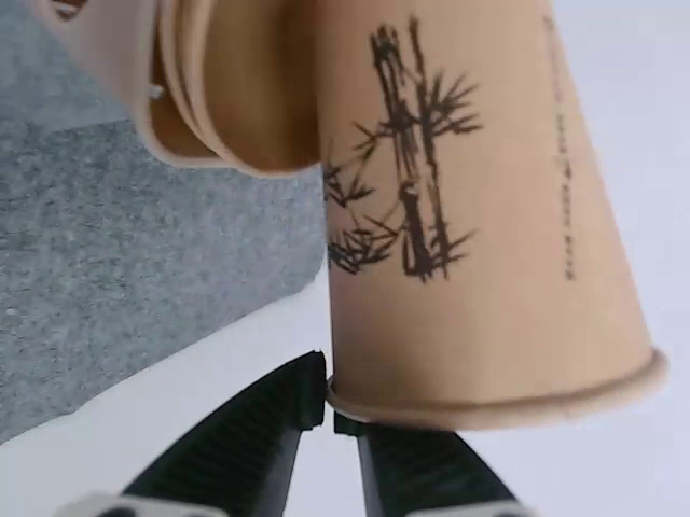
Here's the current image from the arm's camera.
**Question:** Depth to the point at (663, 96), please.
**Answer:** 0.317 m

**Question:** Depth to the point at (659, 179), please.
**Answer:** 0.341 m

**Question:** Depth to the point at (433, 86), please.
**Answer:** 0.099 m

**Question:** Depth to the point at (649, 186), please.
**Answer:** 0.346 m

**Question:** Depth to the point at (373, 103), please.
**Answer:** 0.104 m

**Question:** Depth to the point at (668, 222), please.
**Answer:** 0.350 m

